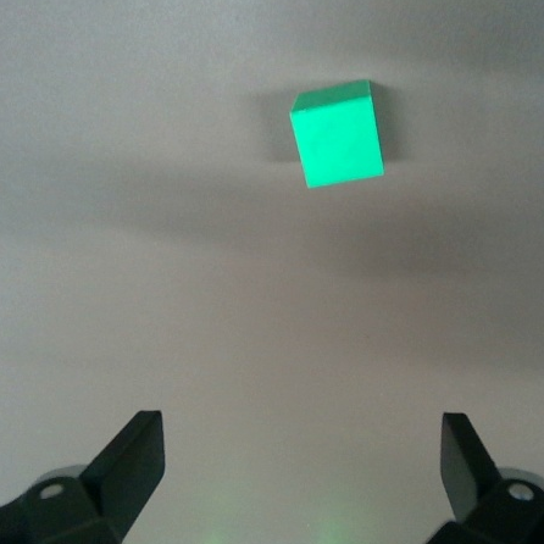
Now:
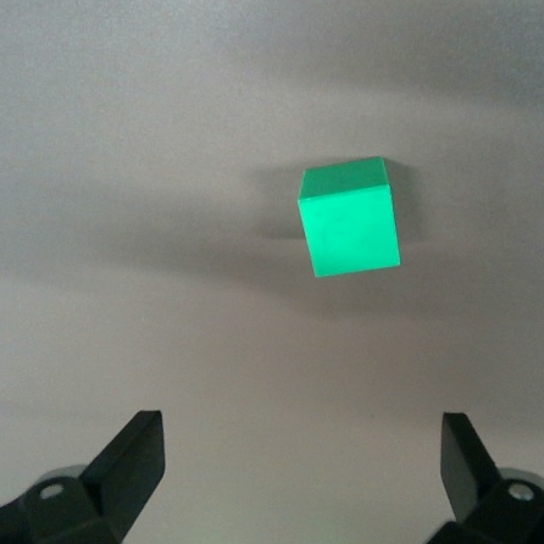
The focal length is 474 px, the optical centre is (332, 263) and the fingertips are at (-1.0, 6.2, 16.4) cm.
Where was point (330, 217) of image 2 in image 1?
[320, 128]
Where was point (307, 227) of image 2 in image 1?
[299, 138]
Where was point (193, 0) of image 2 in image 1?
out of view
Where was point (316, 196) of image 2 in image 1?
[306, 109]
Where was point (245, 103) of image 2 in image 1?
[242, 29]
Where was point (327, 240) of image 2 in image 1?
[317, 151]
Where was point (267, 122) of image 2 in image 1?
[263, 48]
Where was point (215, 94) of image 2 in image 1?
[214, 22]
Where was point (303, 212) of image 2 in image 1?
[295, 125]
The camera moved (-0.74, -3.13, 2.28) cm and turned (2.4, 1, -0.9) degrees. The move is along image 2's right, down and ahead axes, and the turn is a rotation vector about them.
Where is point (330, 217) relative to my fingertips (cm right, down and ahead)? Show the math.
In image 1: (320, 128)
Lens distortion: small
Without the rotation = (320, 128) rotated by (-2.4, -1, 0.9) degrees = (314, 149)
Shift in y = 149 - 217 = -68 px
Pixels from centre = 149 - 263 = -114 px
Depth = (focal length × move down - pixels from centre × move ahead) / shift = (474 × (-3.13) - (-114) × 2.28) / (-68) = (-1483.62 - (-259.92)) / (-68) = -1223.7 / (-68) = 18.0 cm
Right of the camera = (x - centre x) × depth / focal length = (330 - 332) × 18.0 / 474 = -0.1 cm
Down from the camera = (y - centre y) × depth / focal length = (217 - 263) × 18.0 / 474 = -1.7 cm
From the fingertips = (right, down, depth) - fingertips = (-0.1, -1.7, 18.0) - (-1.0, 6.2, 16.4) = (0.9, -7.9, 1.6) cm
Between the fingers? no
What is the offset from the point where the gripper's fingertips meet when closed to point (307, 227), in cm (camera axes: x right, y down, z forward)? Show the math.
In image 1: (299, 138)
Lens distortion: small
Without the rotation = (299, 138) rotated by (-2.4, -1, 0.9) degrees = (293, 158)
Shift in y = 158 - 227 = -69 px
Pixels from centre = 158 - 263 = -105 px
Depth = (focal length × move down - pixels from centre × move ahead) / shift = (474 × (-3.13) - (-105) × 2.28) / (-69) = (-1483.62 - (-239.4)) / (-69) = -1244.22 / (-69) = 18.0 cm
Right of the camera = (x - centre x) × depth / focal length = (307 - 332) × 18.0 / 474 = -0.9 cm
Down from the camera = (y - centre y) × depth / focal length = (227 - 263) × 18.0 / 474 = -1.4 cm
From the fingertips = (right, down, depth) - fingertips = (-0.9, -1.4, 18.0) - (-1.0, 6.2, 16.4) = (0.1, -7.6, 1.6) cm
Between the fingers? no
